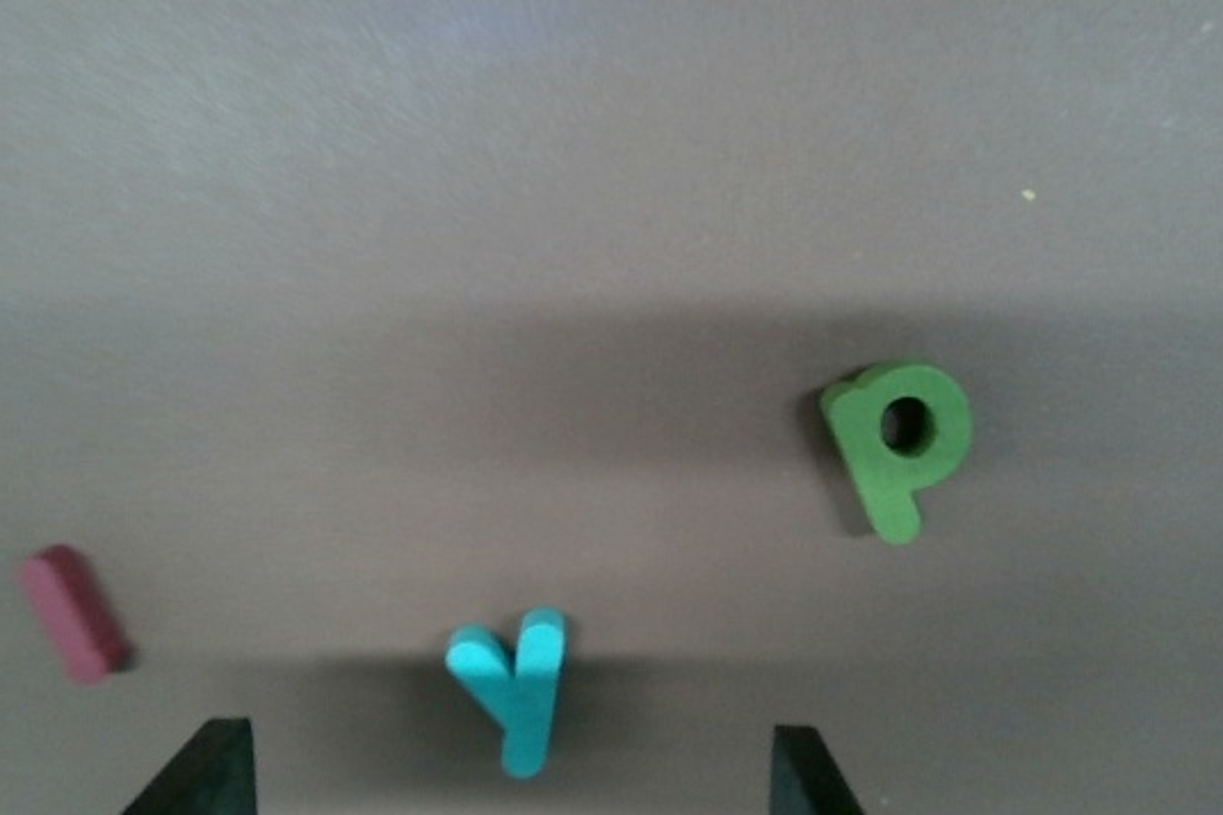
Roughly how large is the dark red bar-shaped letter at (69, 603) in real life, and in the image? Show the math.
Real size ≈ 2.8 cm
Edges: (42, 551), (107, 674)
Apparent size = √((107 - 42)² + (674 - 551)²) = 139 px
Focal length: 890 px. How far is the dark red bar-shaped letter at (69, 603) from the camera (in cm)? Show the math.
Depth = focal length · real size / apparent size = 890 · 2.8 / 139 = 17.9 cm
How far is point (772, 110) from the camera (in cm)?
15.8
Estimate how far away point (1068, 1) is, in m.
0.153
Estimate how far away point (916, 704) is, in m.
0.184
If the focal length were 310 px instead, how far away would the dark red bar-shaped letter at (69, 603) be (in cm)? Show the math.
Depth = focal length · real size / apparent size = 310 · 2.8 / 139 = 6.2 cm
